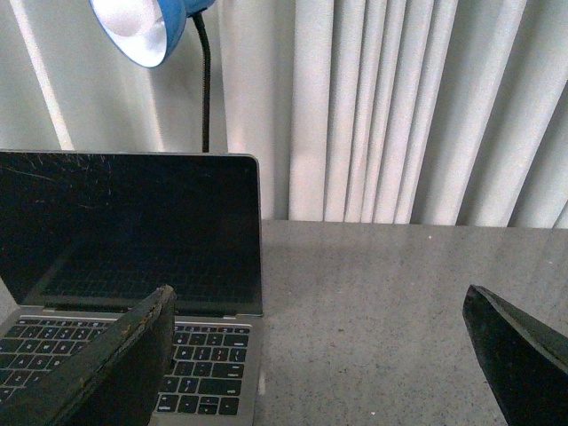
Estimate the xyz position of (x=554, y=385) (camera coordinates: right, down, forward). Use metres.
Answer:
(0.055, 0.034, 0.071)

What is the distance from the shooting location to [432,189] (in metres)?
0.611

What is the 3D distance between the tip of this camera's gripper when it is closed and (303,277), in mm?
401

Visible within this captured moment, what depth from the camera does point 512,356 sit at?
0.081m

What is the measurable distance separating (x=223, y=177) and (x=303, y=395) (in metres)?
0.224

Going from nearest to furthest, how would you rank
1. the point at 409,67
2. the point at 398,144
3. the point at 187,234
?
1. the point at 187,234
2. the point at 409,67
3. the point at 398,144

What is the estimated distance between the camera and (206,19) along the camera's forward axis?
0.480m

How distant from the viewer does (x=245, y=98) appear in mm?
513

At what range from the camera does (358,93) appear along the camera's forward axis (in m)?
0.496

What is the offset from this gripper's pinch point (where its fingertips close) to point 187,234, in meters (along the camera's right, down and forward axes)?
(-0.107, -0.005, 0.260)

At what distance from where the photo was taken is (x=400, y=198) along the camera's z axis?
599mm

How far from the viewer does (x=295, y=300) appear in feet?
1.498

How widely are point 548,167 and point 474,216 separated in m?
0.133

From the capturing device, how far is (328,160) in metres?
0.563

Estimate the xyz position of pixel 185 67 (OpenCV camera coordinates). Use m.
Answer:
(-0.147, -0.223, 0.521)

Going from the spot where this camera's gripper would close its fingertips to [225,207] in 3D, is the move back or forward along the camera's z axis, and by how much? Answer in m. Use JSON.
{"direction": "forward", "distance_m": 0.238}

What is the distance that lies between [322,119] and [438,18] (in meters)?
0.191

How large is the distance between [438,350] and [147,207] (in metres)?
0.346

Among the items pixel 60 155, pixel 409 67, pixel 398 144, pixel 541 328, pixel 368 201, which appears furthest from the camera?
pixel 368 201

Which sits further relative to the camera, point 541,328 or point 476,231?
point 476,231

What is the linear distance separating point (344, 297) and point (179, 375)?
0.220 m

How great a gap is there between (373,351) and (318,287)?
0.116 meters

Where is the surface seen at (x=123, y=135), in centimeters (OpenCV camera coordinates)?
(-27.7, -14.1, 60.6)

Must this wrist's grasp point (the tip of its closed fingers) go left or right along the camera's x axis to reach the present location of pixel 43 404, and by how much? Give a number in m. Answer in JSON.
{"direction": "left", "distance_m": 0.047}

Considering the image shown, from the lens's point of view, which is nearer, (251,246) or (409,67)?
(251,246)

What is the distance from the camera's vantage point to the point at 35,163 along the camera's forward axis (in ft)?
1.042
